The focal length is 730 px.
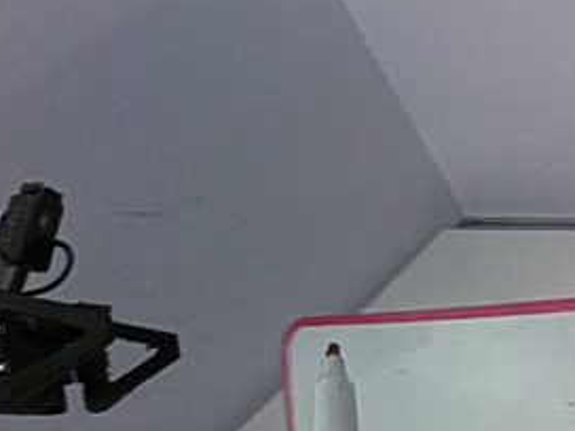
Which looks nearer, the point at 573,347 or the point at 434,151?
the point at 573,347

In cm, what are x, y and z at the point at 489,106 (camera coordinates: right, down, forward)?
(25.0, -13.5, 87.4)

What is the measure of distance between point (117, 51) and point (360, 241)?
1.337 ft

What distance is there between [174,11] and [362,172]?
0.331 m

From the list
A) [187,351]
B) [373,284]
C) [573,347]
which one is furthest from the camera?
[373,284]

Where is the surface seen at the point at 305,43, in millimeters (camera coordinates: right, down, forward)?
(23, -225, 936)

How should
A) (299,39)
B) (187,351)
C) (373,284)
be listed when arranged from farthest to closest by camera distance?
(373,284), (299,39), (187,351)

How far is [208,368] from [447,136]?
0.443 m

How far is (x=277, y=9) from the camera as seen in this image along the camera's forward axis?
0.916m

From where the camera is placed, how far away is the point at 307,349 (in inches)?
16.96

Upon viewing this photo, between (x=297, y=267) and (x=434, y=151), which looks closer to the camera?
(x=297, y=267)

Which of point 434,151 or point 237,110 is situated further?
point 434,151

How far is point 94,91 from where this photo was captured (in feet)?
2.649

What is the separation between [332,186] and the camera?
3.150 ft

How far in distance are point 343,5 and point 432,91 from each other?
170mm

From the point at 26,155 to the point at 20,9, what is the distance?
0.165 metres

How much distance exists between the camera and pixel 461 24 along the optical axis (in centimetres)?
81.9

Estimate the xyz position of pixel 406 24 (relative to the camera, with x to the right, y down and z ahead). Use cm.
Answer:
(15.0, -24.3, 89.2)

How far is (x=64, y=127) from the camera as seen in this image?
31.24 inches

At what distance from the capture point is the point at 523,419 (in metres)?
0.320

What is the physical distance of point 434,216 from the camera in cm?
104.2

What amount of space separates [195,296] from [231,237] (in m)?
0.085

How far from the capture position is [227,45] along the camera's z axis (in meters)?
0.884
